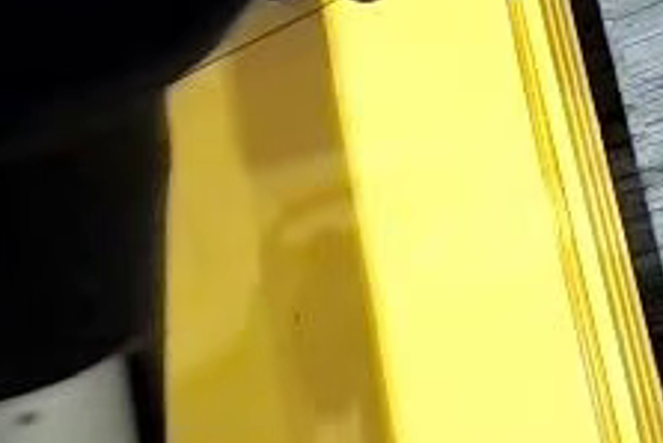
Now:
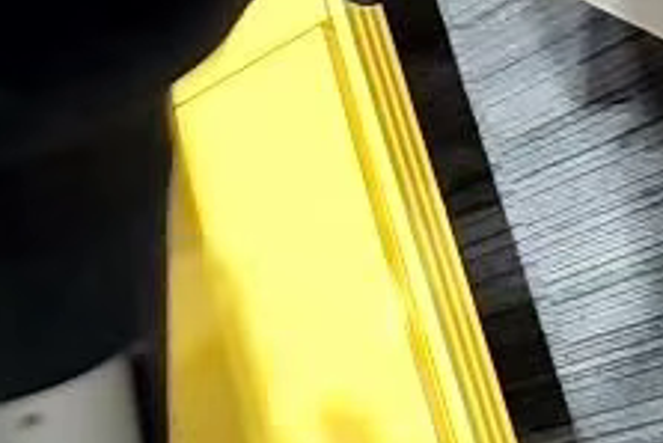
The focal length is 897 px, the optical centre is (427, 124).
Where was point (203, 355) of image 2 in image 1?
[333, 255]
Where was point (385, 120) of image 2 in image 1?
[550, 30]
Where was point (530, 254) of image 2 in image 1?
[659, 200]
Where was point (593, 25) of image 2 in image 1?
out of view
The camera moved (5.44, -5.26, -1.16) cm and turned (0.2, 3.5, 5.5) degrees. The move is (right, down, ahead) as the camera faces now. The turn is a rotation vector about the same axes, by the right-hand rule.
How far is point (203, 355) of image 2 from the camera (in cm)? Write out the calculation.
Same point in image 1: (333, 255)
Lens distortion: small
Without the rotation = (333, 255) rotated by (-0.2, -3.5, -5.5) degrees = (291, 270)
Disparity in x = 291 − 203 = 88 px
Pixels from centre = 291 − 427 = -136 px
Depth = (focal length × move right − pixels from centre × move ahead) ÷ disparity = (897 × 5.44 − (-136) × (-1.16)) ÷ 88 = (4879.68 − 157.76) ÷ 88 = 4721.92 ÷ 88 = 53.7 cm
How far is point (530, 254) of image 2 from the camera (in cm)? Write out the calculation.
Same point in image 1: (659, 200)
Lens distortion: small
Without the rotation = (659, 200) rotated by (-0.2, -3.5, -5.5) degrees = (608, 182)
Disparity in x = 608 − 530 = 78 px
Pixels from centre = 608 − 427 = 181 px
Depth = (focal length × move right − pixels from centre × move ahead) ÷ disparity = (897 × 5.44 − 181 × (-1.16)) ÷ 78 = (4879.68 − (-209.96)) ÷ 78 = 5089.64 ÷ 78 = 65.3 cm
